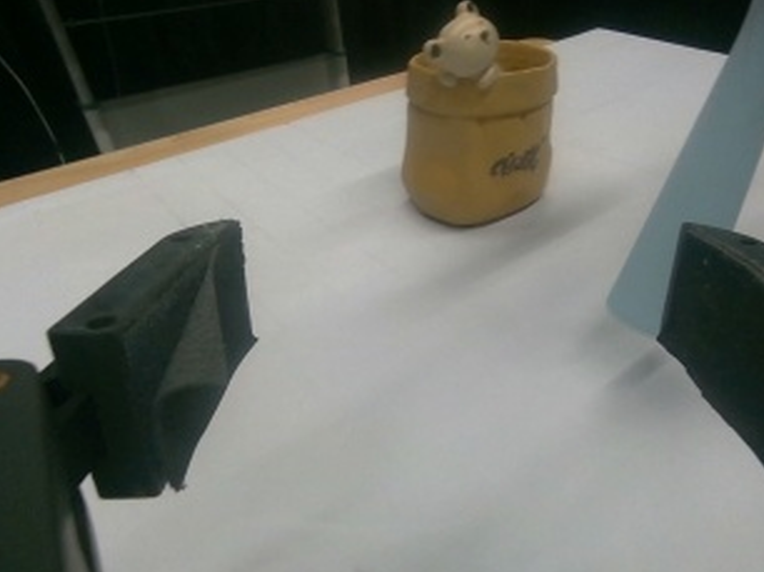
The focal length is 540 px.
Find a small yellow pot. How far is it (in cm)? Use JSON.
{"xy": [478, 131], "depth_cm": 25.7}
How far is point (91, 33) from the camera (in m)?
1.375
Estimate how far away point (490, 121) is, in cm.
25.5
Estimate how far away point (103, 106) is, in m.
1.445
